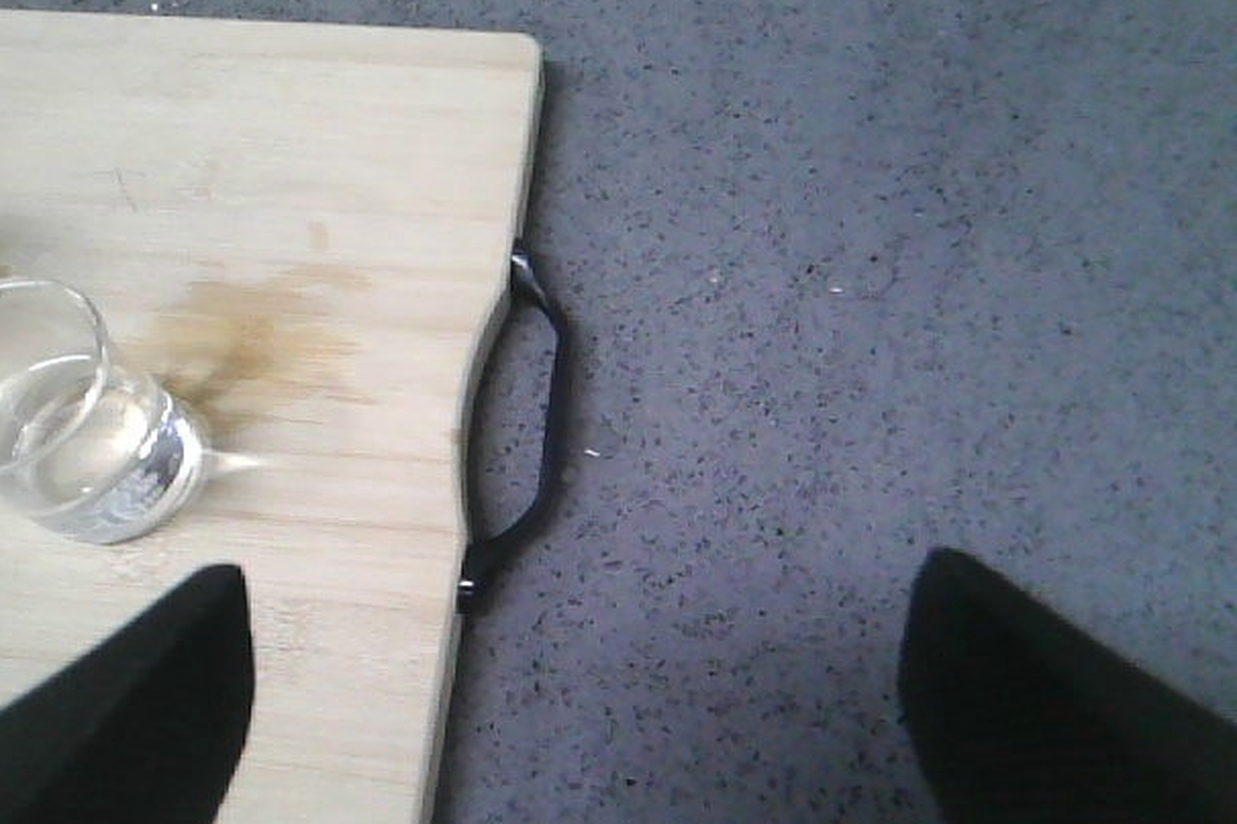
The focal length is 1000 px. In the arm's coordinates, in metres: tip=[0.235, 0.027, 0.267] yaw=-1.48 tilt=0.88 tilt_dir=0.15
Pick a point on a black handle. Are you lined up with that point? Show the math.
Black handle: at (490, 553)
Going straight down, the gripper lands at: (647, 789)
Error right in the picture ~ -0.038 m
Error up in the picture ~ 0.058 m
Picture right, in the arm's axes = (cos(yaw), sin(yaw)) = (cos(-1.48), sin(-1.48)) = (0.091, -0.996)
Picture up, in the arm's axes = (-sin(yaw), cos(yaw)) = (0.996, 0.091)
Move = error right * picture right + error up * picture up = -0.038 * (0.091, -0.996) + 0.058 * (0.996, 0.091) = (0.054, 0.043) m
Goal = tip + move = (0.235, 0.027) + (0.054, 0.043) = (0.289, 0.070) m
Length of the move = sqrt(0.054**2 + 0.043**2) = 0.069 m
Lined up (within 0.02 m)? 0.069 >= 0.02, so no
